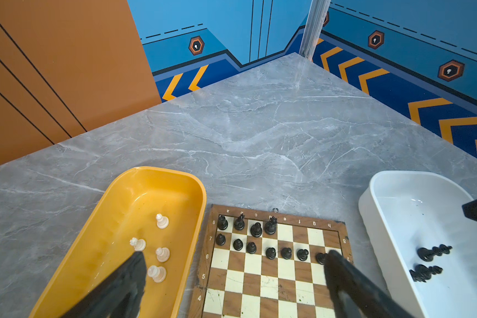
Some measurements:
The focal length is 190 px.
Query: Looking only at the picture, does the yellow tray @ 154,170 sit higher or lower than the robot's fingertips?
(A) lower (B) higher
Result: B
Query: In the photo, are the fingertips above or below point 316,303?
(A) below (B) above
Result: B
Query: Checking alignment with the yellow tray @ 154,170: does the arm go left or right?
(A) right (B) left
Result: B
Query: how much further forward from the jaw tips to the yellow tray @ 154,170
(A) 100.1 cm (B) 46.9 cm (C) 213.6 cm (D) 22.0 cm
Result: D
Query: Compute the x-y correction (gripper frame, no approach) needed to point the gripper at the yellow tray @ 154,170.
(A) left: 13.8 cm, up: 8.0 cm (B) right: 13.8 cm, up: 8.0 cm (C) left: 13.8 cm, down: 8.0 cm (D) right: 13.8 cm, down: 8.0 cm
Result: C
